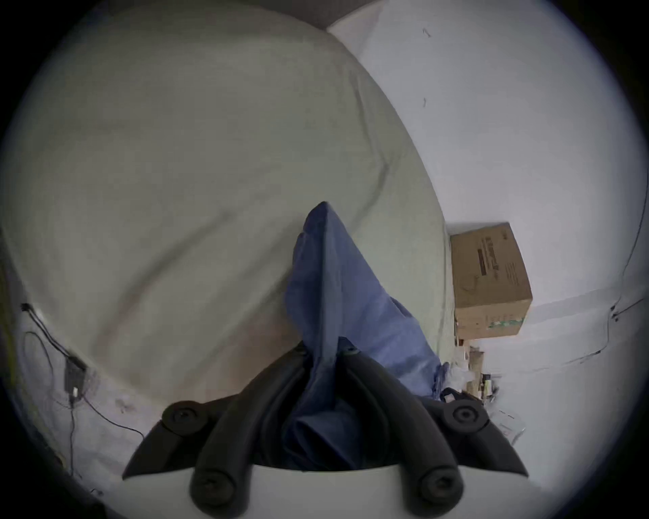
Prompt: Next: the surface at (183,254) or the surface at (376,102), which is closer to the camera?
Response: surface at (183,254)

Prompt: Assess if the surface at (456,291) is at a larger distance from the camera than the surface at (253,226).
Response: yes

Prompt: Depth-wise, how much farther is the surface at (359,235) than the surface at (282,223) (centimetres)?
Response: 7.8

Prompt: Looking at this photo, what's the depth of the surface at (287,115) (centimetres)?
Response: 15.3

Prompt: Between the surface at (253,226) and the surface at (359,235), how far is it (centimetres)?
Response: 12.8

